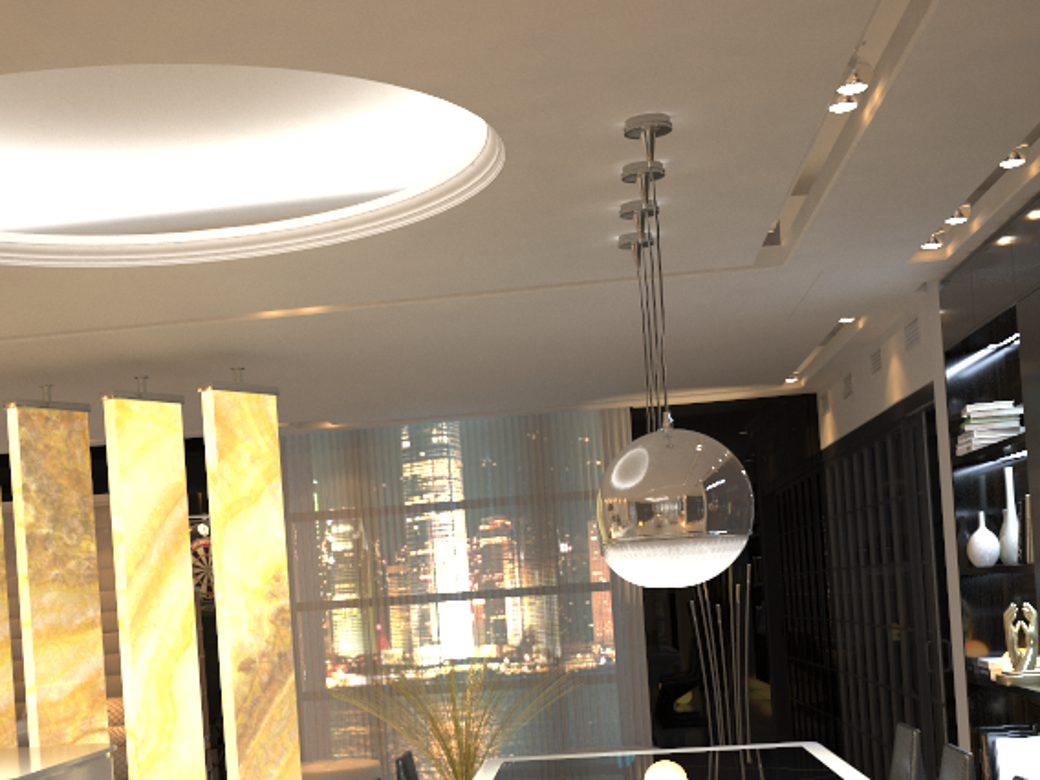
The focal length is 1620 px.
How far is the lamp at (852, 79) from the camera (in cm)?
432.7
